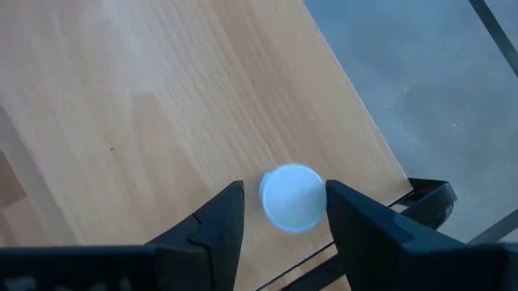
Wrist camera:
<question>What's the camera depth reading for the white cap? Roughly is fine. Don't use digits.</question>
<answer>Ten centimetres</answer>
